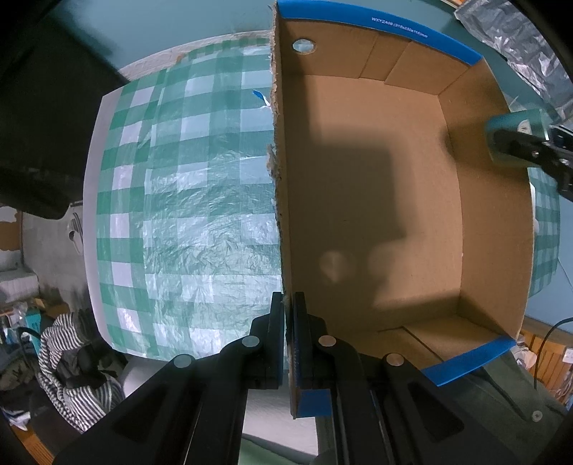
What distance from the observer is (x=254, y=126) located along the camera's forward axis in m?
0.20

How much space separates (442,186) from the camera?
203 millimetres

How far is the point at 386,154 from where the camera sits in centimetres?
20.2

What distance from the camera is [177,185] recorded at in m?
0.21

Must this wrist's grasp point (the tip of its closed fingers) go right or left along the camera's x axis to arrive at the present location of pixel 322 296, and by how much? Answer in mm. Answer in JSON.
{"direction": "right", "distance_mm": 36}

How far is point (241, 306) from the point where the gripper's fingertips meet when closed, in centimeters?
9.6

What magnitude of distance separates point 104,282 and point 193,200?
0.561 ft

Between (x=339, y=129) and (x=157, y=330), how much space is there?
0.991 ft

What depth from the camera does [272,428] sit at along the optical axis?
474 mm

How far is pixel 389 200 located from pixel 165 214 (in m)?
0.23

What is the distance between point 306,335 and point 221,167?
18.1 centimetres

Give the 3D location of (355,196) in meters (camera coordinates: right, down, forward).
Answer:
(0.068, -0.044, 0.204)

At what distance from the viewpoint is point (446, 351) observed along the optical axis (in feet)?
0.47

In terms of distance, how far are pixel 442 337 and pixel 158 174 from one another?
1.145 feet

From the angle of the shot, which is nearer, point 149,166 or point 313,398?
point 313,398

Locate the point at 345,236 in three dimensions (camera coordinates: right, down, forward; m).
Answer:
(0.058, -0.004, 0.205)

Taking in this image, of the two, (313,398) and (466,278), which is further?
(466,278)

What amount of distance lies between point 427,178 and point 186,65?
33.2cm

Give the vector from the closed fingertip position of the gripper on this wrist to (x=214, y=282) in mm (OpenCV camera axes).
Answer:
(-71, 7, 79)

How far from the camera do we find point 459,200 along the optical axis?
0.668 feet

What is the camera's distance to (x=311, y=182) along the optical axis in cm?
20.3

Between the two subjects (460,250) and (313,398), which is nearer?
(313,398)

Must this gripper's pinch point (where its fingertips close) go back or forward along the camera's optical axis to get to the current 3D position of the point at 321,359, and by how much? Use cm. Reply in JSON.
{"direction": "back", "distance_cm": 5.9}

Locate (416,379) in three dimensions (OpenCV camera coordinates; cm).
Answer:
(4.3, 4.6, 5.2)

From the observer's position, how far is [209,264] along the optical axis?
209mm
